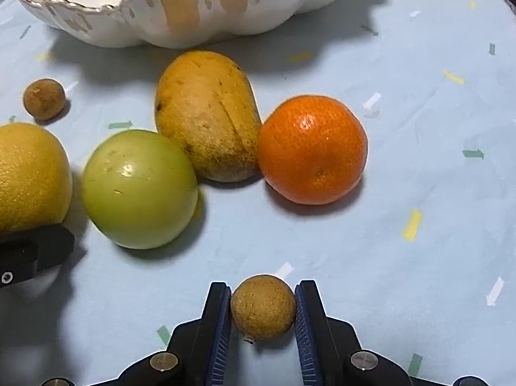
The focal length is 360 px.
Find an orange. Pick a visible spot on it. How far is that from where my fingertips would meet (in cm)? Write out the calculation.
Where the fingertips would meet: pixel (265, 297), depth ~ 12.9 cm
Orange: pixel (313, 144), depth ~ 13.0 cm
Forward = object depth - fingertip depth = 13.0 - 12.9 = 0.1 cm
Right of the fingertips ~ 1.7 cm
Down from the fingertips ~ -5.6 cm
Straight-line distance = sqrt(forward**2 + right**2 + down**2) = sqrt(0.1**2 + 1.7**2 + (-5.6)**2) = 5.9 cm
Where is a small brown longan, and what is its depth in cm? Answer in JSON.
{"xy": [45, 99], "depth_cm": 18.3}
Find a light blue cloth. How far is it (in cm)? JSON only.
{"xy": [424, 38], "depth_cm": 21.6}
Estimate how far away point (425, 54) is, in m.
0.208
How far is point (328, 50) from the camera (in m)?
0.211
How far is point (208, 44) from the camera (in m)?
0.218
